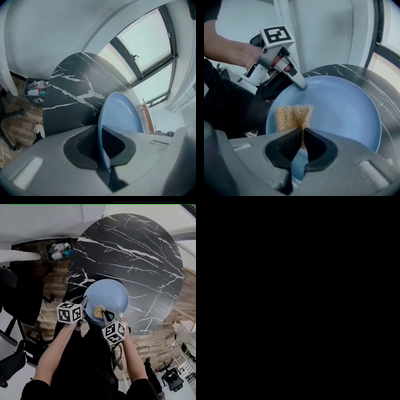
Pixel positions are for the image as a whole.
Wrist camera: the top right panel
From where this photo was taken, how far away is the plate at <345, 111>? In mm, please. Close to 122 mm.
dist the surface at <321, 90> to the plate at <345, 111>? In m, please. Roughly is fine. That's roughly 0.09 m.
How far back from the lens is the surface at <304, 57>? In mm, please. Close to 784 mm.
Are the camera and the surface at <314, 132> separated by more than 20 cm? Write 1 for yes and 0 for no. 0
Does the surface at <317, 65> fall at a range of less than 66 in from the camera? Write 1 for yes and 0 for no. 1
